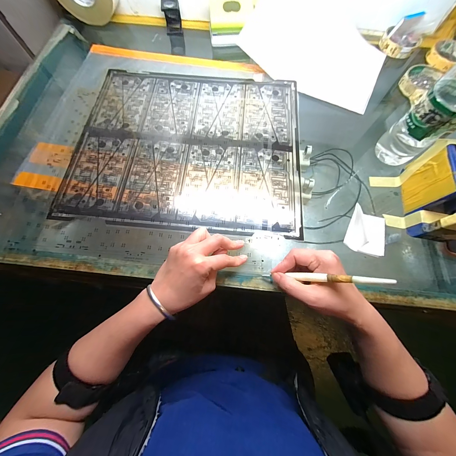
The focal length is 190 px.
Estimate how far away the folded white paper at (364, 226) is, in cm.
29.9
